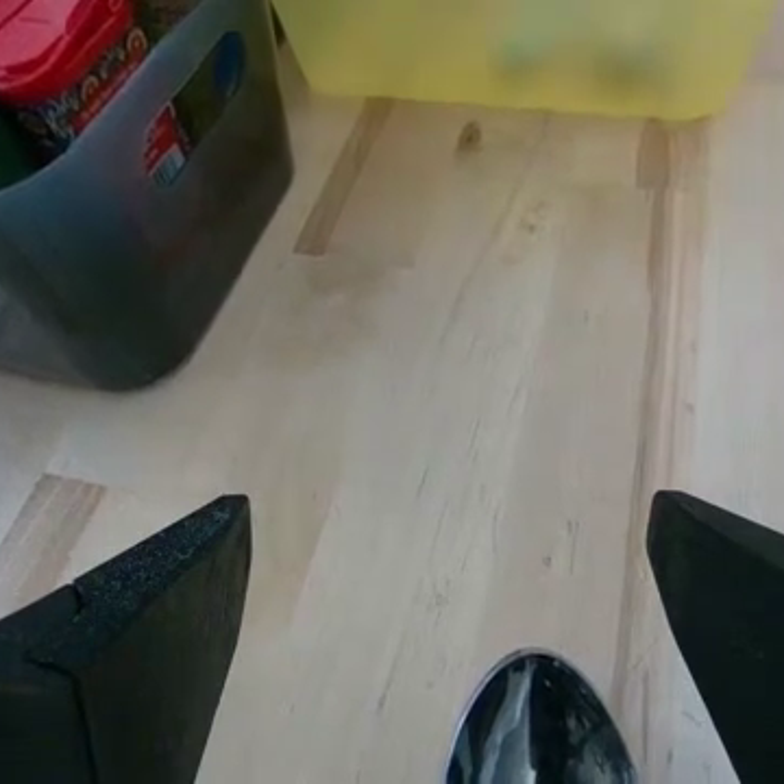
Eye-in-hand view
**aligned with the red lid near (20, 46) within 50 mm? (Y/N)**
N.

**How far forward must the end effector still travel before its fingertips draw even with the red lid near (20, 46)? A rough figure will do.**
Approx. 10 cm.

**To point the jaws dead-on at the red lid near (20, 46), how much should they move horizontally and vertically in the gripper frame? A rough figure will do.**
10 cm left, 8 cm up.

